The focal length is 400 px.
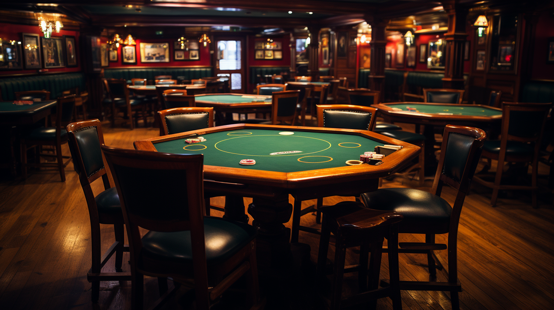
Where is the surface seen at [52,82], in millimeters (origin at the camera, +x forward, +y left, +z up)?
(9078, 5083, 1640)

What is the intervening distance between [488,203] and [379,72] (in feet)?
20.5

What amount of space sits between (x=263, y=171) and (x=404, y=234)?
1799 mm

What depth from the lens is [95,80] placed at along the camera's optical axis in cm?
1096

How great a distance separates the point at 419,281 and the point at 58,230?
276cm

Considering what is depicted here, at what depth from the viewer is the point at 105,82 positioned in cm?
848

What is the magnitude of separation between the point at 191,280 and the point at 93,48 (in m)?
10.7

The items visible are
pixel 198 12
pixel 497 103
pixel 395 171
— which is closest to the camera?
pixel 395 171

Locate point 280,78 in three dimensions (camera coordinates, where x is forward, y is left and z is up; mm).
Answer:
(9914, -80, 1885)

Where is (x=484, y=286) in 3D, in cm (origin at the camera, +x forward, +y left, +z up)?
(242, -125, -80)

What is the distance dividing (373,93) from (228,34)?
11498 millimetres

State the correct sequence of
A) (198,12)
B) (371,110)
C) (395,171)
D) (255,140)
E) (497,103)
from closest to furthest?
(395,171) < (255,140) < (371,110) < (497,103) < (198,12)

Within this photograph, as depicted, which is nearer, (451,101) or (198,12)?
(451,101)

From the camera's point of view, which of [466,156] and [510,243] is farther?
[510,243]

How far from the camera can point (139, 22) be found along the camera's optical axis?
11039 millimetres

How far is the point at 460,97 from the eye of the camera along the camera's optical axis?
5750 millimetres

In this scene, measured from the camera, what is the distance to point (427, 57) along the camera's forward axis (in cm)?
1327

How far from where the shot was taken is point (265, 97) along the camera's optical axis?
6270 mm

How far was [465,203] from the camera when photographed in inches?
155

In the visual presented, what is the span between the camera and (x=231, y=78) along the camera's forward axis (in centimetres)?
1603

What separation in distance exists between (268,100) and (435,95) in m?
2.46

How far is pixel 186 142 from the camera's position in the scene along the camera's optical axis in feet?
8.96
